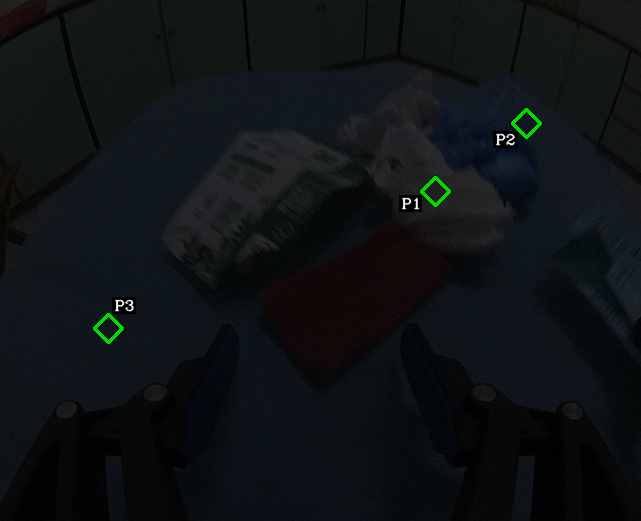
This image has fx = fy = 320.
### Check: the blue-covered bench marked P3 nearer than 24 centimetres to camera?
yes

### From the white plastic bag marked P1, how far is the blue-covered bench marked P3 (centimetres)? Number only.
18.1

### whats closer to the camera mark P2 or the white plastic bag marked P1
white plastic bag marked P1

